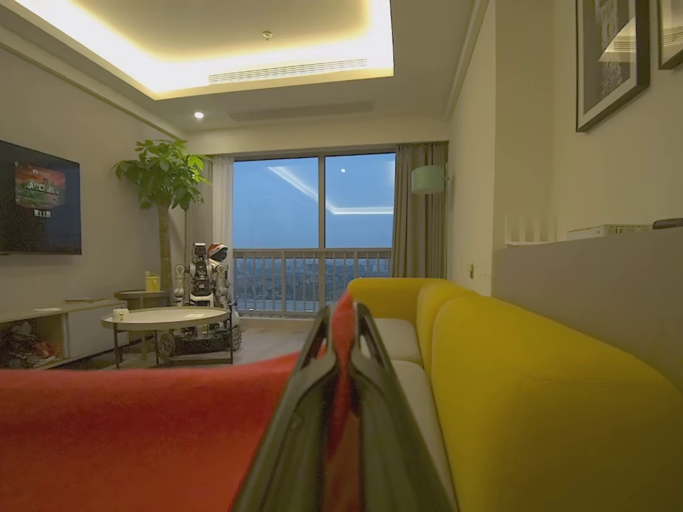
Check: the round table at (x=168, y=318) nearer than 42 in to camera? no
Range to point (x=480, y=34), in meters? ~2.274 m
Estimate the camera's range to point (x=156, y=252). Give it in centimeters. ~374.8 cm
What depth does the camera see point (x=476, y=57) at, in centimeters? ~243.2 cm
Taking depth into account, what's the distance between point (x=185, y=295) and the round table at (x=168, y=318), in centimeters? ~88.3 cm
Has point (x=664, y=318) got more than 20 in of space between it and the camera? yes
